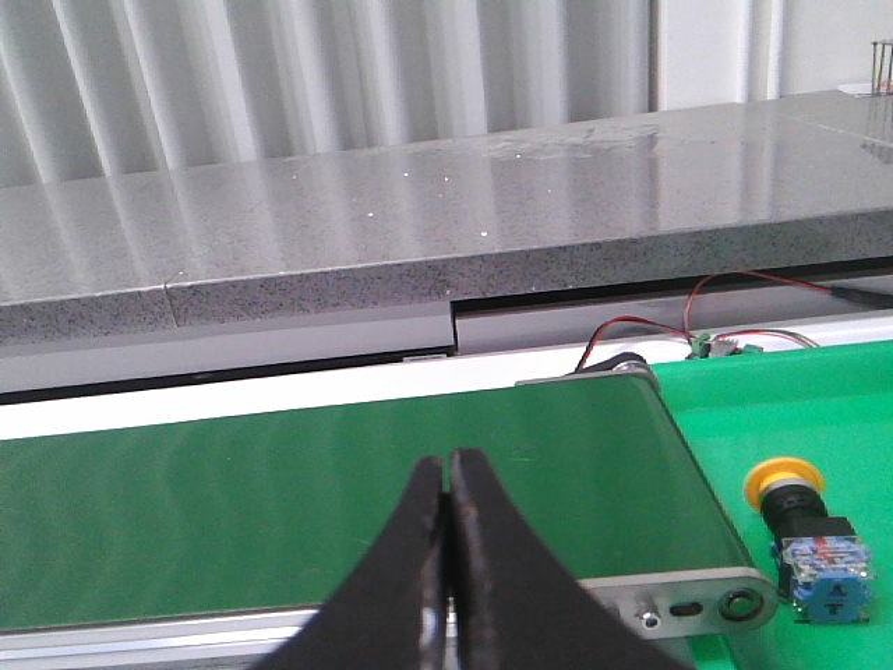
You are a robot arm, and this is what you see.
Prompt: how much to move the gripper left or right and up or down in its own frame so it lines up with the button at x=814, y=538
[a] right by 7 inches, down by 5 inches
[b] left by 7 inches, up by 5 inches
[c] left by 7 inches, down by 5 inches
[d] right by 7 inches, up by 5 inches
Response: [a]

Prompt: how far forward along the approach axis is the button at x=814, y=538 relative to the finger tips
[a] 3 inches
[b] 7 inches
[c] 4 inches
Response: [b]

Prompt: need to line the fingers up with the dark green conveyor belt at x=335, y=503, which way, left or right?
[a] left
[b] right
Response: [a]

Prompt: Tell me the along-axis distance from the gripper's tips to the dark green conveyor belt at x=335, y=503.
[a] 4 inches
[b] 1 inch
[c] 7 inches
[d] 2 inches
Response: [c]

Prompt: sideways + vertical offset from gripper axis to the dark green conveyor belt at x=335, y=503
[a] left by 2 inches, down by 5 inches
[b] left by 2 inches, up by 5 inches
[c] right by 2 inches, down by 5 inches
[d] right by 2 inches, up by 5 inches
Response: [a]

